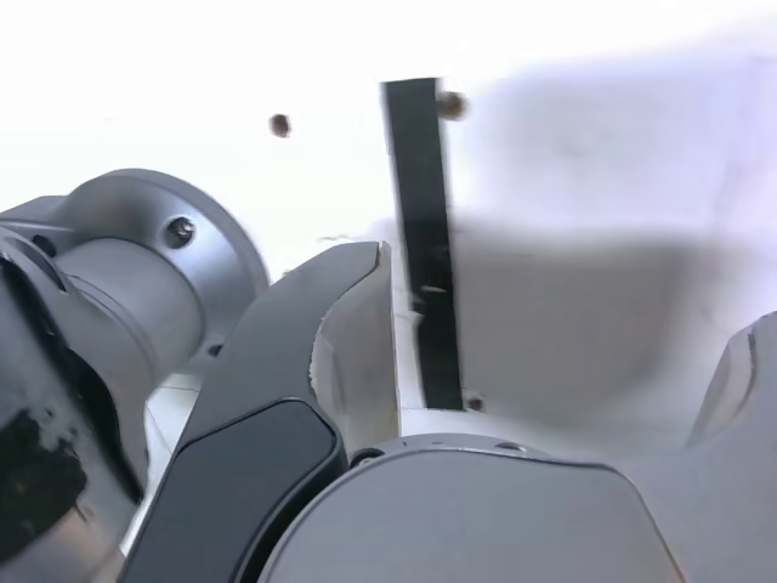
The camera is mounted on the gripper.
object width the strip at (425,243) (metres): 0.02
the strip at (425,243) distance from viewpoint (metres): 0.19
